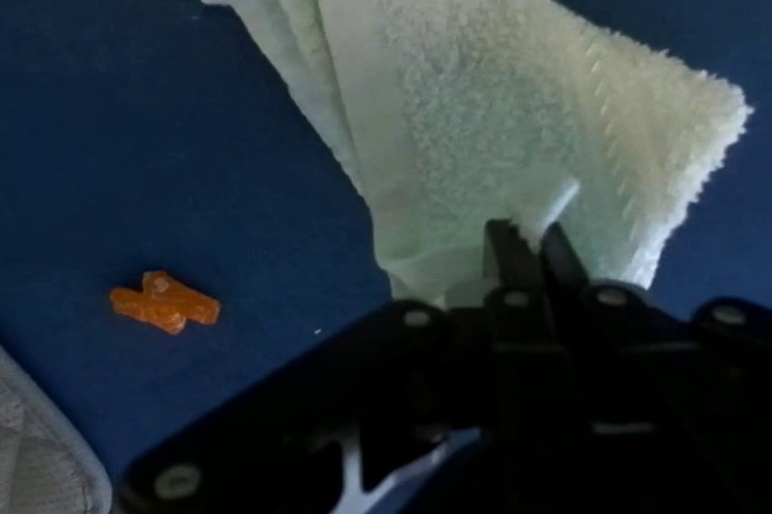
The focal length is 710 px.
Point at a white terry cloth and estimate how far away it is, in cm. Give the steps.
Location: (482, 103)
Edges: (246, 26), (664, 242)
Span in pixels = sqrt((664 - 246)^2 + (242 - 26)^2) = 471 px
True span ≈ 13.0 cm
Depth = focal length * true span / span in pixels = 710 * 13.0 / 471 = 19.6 cm
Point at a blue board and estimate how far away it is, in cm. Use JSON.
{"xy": [54, 113], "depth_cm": 24.6}
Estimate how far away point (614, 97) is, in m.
0.18
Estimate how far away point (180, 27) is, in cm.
22.8
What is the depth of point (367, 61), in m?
0.19
